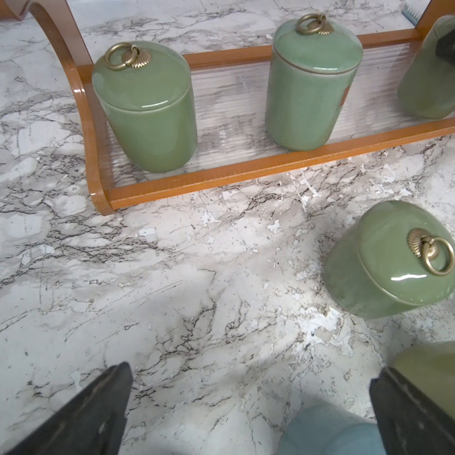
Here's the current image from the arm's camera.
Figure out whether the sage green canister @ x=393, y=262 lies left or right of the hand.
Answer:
right
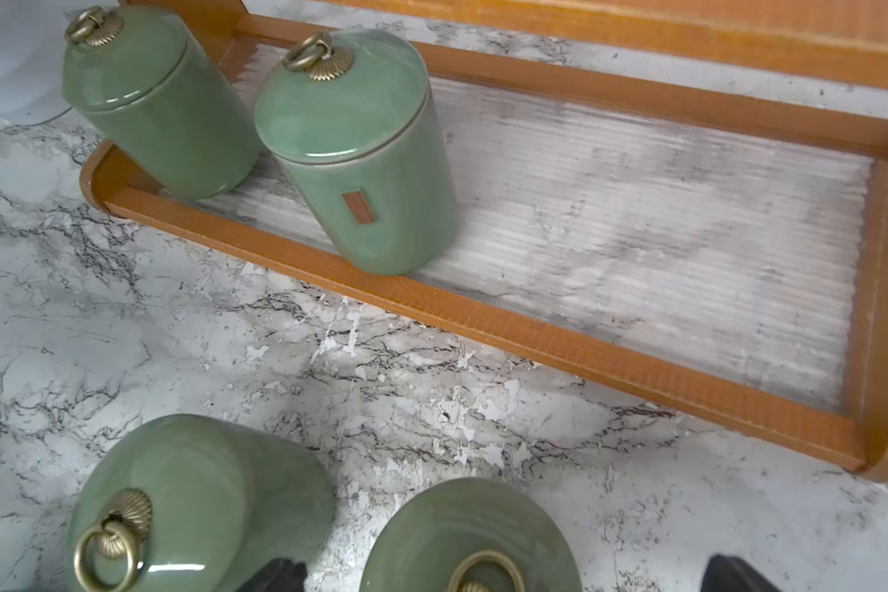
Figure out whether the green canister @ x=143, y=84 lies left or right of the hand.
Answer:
left
